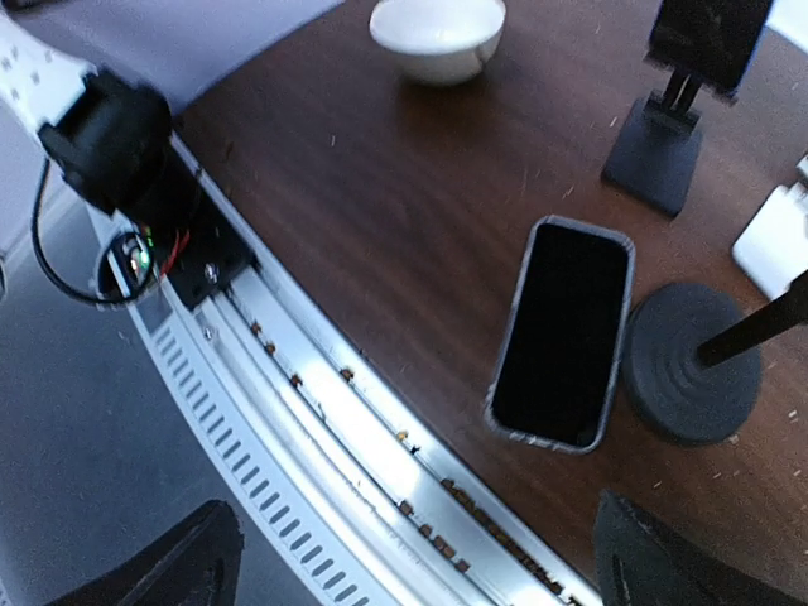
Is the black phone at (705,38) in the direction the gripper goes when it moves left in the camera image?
no
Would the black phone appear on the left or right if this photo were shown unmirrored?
right
